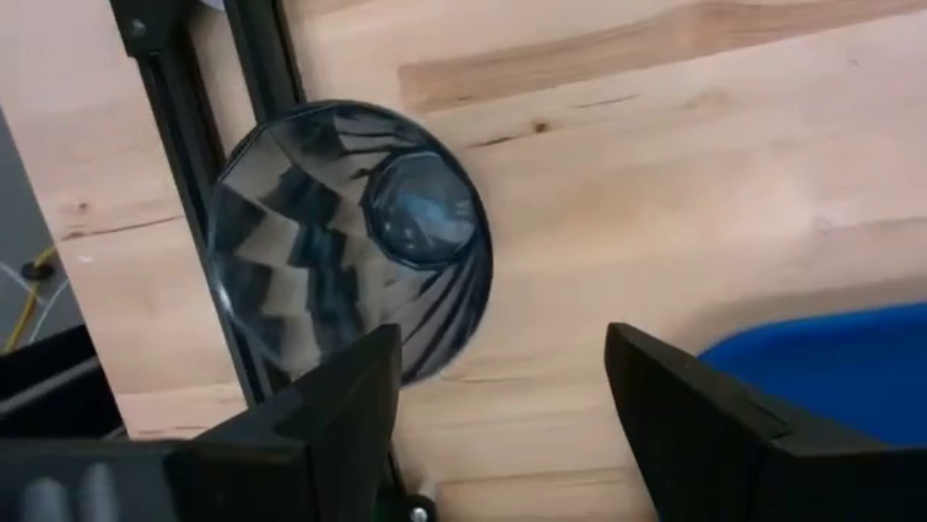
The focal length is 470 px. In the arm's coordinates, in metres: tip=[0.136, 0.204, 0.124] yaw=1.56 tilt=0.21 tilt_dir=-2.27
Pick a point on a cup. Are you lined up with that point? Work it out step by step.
Cup: pixel (348, 239)
Going straight down, the gripper lands at: (530, 249)
Gap right in the image ≈ -0.091 m
Gap up in the image ≈ 0.004 m
Image right, in the arm's axes = (cos(yaw), sin(yaw)) = (cos(1.56), sin(1.56)) = (0.011, 1.000)
Image up, in the arm's axes = (-sin(yaw), cos(yaw)) = (-1.000, 0.011)
Move = gap right * image right + gap up * image up = -0.091 * (0.011, 1.000) + 0.004 * (-1.000, 0.011) = (-0.005, -0.091) m
New position = tip + move = (0.136, 0.204) + (-0.005, -0.091) = (0.131, 0.113) m
Length of the move = sqrt((-0.005)^2 + (-0.091)^2) = 0.091 m
Lined up (within 0.02 m)? 0.091 >= 0.02, so no
